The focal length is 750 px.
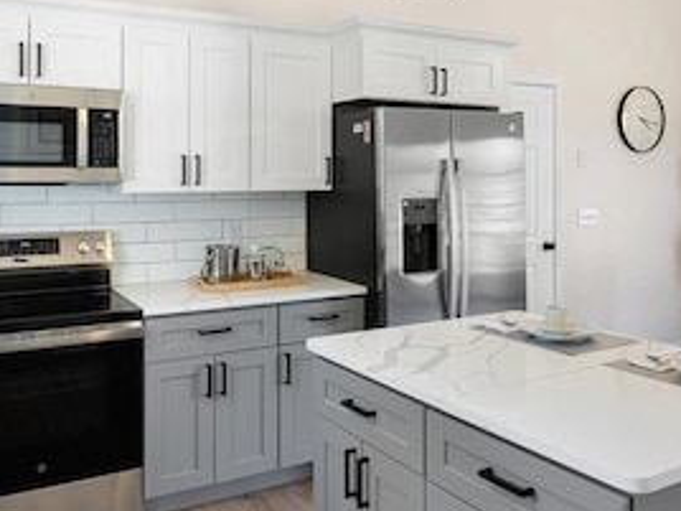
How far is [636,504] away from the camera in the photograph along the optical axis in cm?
148

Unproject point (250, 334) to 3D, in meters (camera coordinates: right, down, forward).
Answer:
(-0.40, 0.33, 3.41)

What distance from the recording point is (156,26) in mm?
3378

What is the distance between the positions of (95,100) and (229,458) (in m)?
1.69

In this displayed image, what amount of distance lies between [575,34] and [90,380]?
402 centimetres

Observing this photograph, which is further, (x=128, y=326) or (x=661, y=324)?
(x=661, y=324)

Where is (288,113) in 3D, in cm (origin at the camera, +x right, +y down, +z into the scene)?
(-26, -73, 374)

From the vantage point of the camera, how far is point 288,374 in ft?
11.6

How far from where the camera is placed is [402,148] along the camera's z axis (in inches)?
139

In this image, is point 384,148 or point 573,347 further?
point 384,148

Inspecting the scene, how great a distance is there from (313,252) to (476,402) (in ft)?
7.78

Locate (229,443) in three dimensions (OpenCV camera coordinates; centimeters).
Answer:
(-48, 81, 345)

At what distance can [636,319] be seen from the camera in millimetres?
5746

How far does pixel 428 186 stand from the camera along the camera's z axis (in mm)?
3626

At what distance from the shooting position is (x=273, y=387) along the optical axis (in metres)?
3.51

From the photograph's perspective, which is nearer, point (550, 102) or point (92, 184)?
point (92, 184)

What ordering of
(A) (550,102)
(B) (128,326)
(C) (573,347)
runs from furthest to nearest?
(A) (550,102) → (B) (128,326) → (C) (573,347)

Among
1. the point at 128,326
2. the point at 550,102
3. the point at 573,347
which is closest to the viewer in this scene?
the point at 573,347

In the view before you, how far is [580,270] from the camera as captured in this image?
17.8 ft

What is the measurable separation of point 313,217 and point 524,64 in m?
2.00

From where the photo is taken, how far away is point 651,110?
5.65m

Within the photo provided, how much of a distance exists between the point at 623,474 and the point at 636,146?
468cm

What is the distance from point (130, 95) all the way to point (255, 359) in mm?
1321
